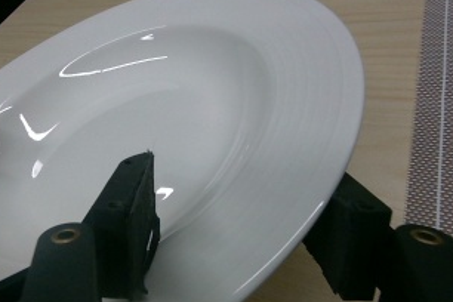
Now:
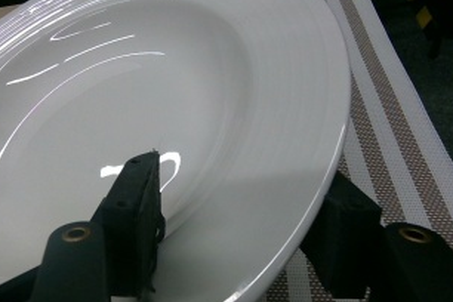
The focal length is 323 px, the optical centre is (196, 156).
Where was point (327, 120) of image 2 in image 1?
moved
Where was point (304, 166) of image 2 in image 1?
moved
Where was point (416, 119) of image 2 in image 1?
out of view
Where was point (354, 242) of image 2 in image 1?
on the gripper
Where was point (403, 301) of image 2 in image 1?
on the gripper
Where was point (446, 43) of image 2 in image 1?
out of view
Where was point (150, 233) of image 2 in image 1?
on the gripper
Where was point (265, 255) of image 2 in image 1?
moved
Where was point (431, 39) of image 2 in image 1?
out of view
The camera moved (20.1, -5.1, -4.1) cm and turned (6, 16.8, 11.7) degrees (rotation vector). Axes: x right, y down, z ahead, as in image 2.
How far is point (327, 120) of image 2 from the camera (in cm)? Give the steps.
In image 1: it moved, so can't triangulate
Depth ≈ 8.0 cm
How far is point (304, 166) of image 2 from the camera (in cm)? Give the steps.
In image 1: it moved, so can't triangulate
Depth ≈ 7.5 cm
